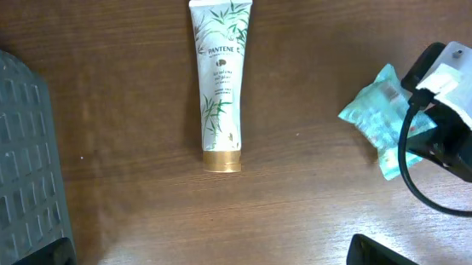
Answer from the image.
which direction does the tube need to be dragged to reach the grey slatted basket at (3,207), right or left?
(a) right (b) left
b
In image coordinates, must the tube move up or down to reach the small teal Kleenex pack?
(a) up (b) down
b
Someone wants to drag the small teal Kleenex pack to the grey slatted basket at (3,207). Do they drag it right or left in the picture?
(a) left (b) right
a
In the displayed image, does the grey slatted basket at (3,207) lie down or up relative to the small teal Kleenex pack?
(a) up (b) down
b
